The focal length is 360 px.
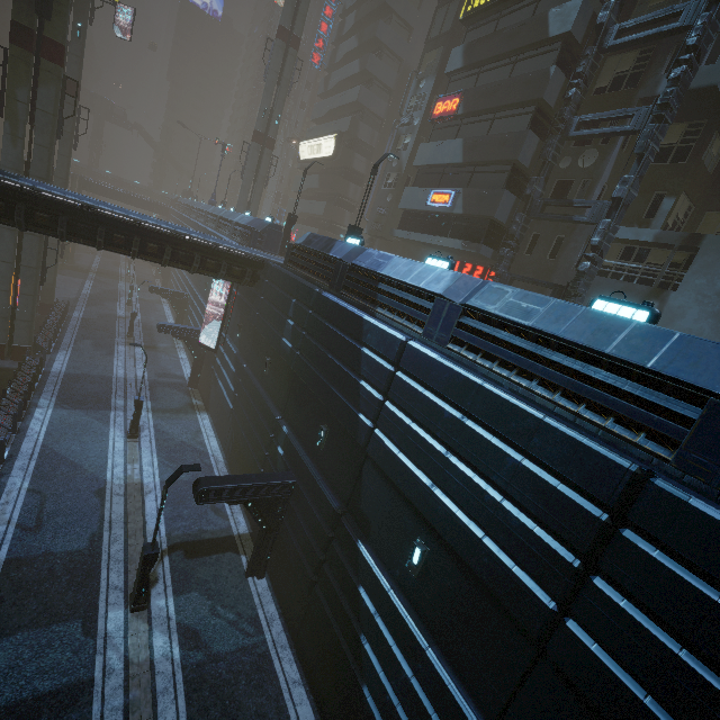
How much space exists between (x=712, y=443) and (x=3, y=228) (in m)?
32.1

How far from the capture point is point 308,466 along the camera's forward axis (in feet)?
44.2

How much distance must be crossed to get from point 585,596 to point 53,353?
3400 centimetres

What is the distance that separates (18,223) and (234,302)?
35.6 feet

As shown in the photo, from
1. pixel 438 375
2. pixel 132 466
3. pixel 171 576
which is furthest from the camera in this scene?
pixel 132 466

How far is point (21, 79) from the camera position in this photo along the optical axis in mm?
19562

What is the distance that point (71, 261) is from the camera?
176 ft

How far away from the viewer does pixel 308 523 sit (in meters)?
12.9

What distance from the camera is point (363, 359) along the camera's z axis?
1148 centimetres

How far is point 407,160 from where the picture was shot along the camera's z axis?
28906mm

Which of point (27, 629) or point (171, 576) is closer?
point (27, 629)

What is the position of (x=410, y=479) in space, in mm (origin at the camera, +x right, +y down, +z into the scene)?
(1283, 3071, 9227)

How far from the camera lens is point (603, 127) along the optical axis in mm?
16859

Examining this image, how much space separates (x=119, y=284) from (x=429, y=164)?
4670 centimetres

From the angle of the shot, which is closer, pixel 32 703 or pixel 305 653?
pixel 32 703

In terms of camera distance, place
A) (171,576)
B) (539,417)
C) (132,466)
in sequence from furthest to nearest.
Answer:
(132,466)
(171,576)
(539,417)

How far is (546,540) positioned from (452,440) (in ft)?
8.57

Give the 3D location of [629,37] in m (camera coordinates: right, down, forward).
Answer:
(12.26, -14.66, 16.38)

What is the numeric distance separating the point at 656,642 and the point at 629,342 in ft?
14.9

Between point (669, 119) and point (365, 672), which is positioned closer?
point (365, 672)

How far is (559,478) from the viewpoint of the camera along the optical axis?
6566 millimetres

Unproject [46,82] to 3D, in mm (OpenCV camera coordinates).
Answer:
(-17461, -15454, 20062)

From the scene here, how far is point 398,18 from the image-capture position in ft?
123
